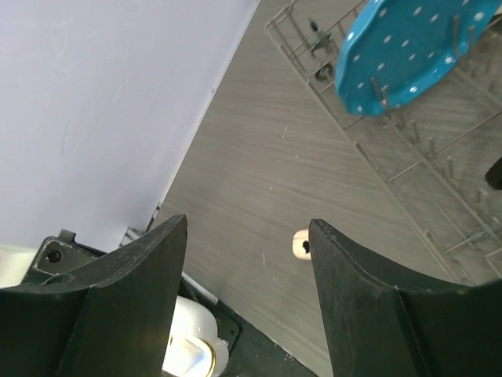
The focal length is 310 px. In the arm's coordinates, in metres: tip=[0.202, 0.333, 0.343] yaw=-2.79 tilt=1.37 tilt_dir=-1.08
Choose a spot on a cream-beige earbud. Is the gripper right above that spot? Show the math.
Cream-beige earbud: pixel (300, 245)
Where the gripper would land: (396, 292)
Offset right in the picture ≈ -0.115 m
Offset up in the picture ≈ 0.073 m
Picture right, in the arm's axes = (cos(yaw), sin(yaw)) = (cos(-2.79), sin(-2.79)) = (-0.939, -0.344)
Picture up, in the arm's axes = (-sin(yaw), cos(yaw)) = (0.344, -0.939)
Move = offset right · picture right + offset up · picture up = -0.115 · (-0.939, -0.344) + 0.073 · (0.344, -0.939) = (0.133, -0.029) m
Goal = tip + move = (0.202, 0.333) + (0.133, -0.029) = (0.335, 0.304) m
Distance to move = √(0.133² + (-0.029)²) = 0.136 m
Lined up (within 0.02 m)? 0.136 ≥ 0.02, so no
